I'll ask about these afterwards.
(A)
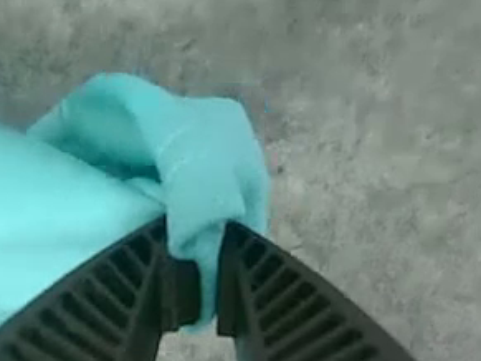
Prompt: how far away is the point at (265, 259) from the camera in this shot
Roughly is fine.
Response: Approx. 12 centimeters

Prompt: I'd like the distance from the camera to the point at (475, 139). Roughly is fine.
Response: Approx. 25 centimeters

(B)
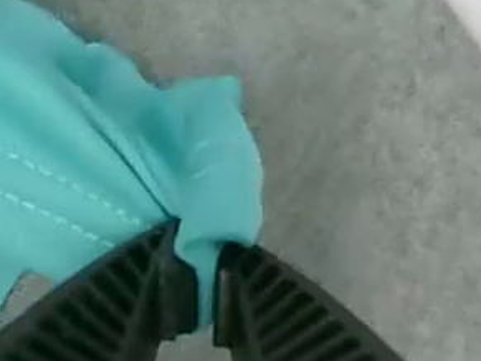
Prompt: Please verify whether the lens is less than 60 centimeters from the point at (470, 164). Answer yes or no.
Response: Yes

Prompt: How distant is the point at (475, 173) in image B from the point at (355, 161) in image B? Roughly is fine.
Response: Approx. 8 centimeters

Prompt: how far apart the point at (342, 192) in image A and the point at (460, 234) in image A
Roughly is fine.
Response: Approx. 4 centimeters

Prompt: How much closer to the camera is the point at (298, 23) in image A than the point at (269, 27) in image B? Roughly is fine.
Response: 8 centimeters

